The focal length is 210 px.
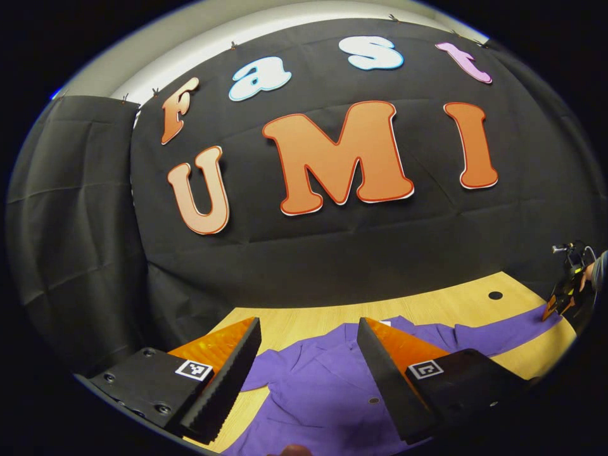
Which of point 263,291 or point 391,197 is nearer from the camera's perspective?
point 391,197

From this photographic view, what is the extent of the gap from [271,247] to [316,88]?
0.615m

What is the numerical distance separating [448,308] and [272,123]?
88.0 centimetres

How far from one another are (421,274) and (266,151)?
0.685 meters

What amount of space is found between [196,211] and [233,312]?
1.716 feet

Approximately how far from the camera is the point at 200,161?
636 mm

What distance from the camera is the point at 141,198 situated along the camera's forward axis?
0.802 metres

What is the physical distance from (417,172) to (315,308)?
25.58 inches

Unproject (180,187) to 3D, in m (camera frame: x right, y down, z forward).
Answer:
(-0.506, -0.194, 0.709)

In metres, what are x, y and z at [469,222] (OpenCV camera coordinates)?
(0.524, -0.024, 0.485)

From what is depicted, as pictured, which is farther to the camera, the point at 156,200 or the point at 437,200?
the point at 156,200

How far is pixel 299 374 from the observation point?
38.4 centimetres

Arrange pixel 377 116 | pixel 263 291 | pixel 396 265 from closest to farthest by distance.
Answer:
1. pixel 377 116
2. pixel 396 265
3. pixel 263 291

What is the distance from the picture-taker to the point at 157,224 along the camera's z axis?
80.5 cm

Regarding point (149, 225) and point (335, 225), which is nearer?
point (335, 225)

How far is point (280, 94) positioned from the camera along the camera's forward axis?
0.516 metres

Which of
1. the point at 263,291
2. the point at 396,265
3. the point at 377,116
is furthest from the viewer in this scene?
the point at 263,291

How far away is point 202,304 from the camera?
0.885 metres

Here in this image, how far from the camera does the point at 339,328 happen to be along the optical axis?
22.30 inches

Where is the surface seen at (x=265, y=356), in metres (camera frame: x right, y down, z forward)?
(-0.115, 0.421, 0.470)

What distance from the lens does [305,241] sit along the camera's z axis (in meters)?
0.642

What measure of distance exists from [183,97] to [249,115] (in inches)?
17.46

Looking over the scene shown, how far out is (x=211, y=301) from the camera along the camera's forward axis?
873mm
